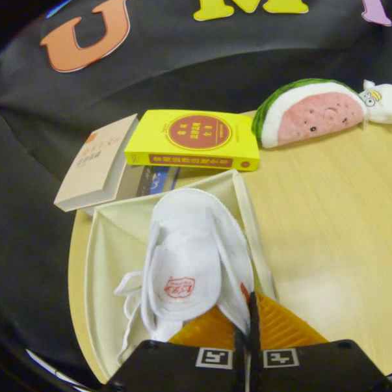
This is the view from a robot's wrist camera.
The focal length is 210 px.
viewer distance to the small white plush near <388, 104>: 31 cm
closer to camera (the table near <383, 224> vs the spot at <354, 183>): the table near <383, 224>
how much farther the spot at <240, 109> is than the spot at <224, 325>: 55 cm
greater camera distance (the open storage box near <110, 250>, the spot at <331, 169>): the spot at <331, 169>
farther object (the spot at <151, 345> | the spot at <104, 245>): the spot at <104, 245>
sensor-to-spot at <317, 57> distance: 46 cm
